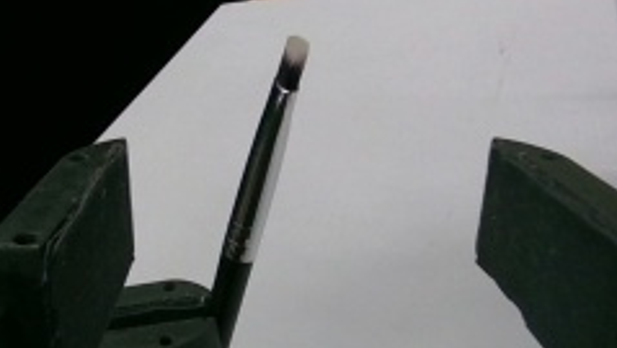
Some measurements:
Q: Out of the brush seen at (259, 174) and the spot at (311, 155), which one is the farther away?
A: I'd go with the spot at (311, 155).
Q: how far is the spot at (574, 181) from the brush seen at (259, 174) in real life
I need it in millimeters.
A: About 56 millimeters apart.
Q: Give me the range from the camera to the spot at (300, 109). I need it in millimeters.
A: Close to 402 millimeters.
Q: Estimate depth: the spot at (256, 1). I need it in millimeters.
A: Close to 582 millimeters.
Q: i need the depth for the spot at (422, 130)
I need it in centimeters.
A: Its depth is about 32.7 centimeters.
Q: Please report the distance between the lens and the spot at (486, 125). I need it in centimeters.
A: 30.7 centimeters from the camera.
